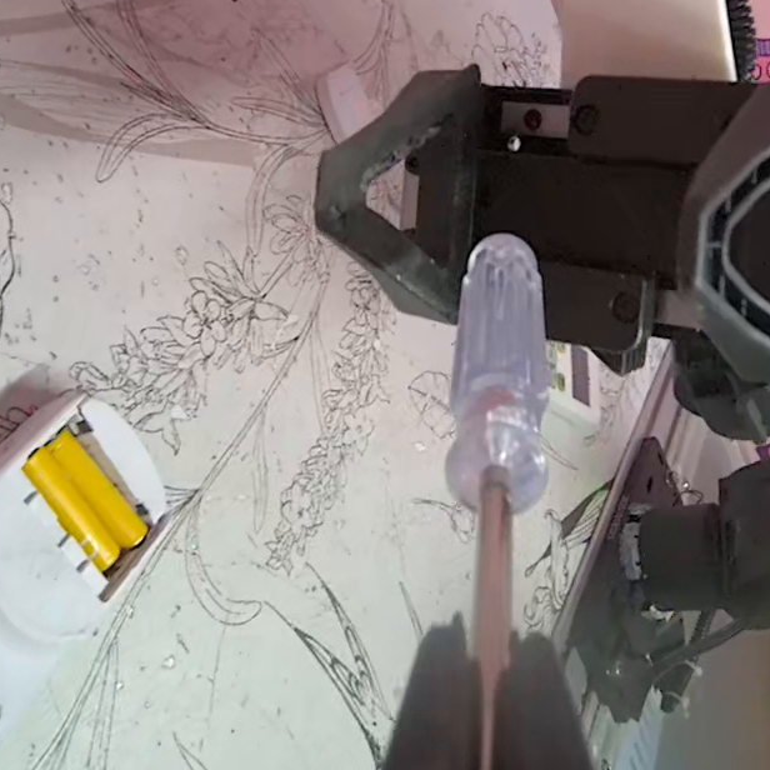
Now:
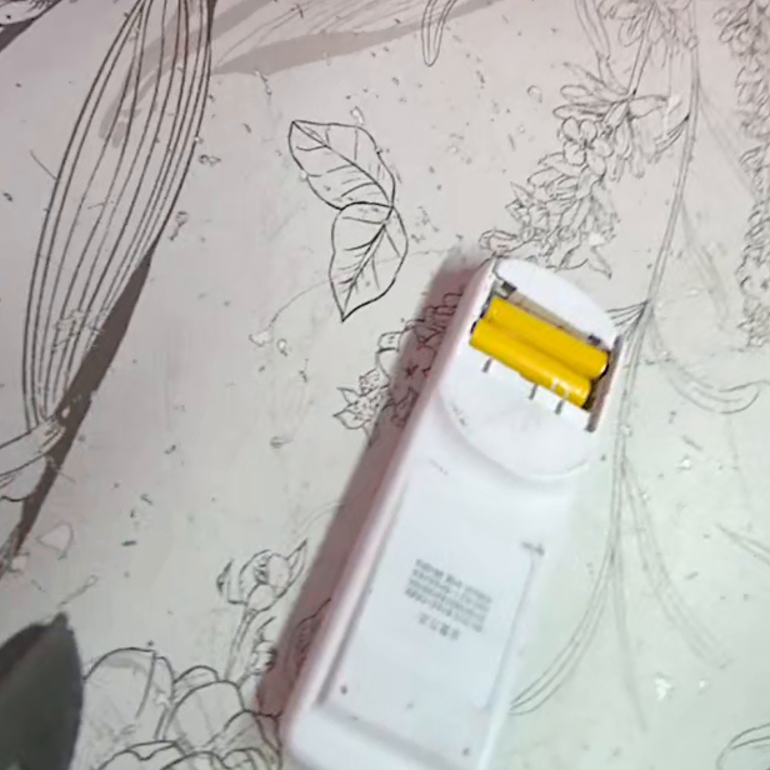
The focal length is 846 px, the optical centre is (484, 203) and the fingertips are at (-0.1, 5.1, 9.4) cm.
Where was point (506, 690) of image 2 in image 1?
out of view
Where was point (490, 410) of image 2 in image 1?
[13, 545]
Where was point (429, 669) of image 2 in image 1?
out of view
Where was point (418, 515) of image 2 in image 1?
out of view
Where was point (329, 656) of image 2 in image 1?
out of view
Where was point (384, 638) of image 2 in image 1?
out of view
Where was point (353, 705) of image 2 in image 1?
out of view
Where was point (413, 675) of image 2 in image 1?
out of view
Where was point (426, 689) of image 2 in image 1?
out of view
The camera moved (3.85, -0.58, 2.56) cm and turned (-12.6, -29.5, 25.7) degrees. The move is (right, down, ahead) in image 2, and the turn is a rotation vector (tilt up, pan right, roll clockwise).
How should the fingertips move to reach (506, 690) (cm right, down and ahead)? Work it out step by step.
Match in image 1: out of view, so can't triangulate
Depth ~ 23.0 cm
Right of the camera ~ 0.6 cm
Down from the camera ~ 12.4 cm
From the fingertips = (right, down, depth) - fingertips = (0.6, 12.4, 23.0) - (-0.1, 5.1, 9.4) = (0.7, 7.3, 13.6) cm
Between the fingers? no
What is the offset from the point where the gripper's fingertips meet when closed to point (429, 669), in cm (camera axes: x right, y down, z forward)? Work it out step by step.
Match in image 1: out of view, so can't triangulate
Depth ~ 22.5 cm
Right of the camera ~ -1.5 cm
Down from the camera ~ 11.6 cm
From the fingertips = (right, down, depth) - fingertips = (-1.5, 11.6, 22.5) - (-0.1, 5.1, 9.4) = (-1.4, 6.5, 13.1) cm
Between the fingers? no
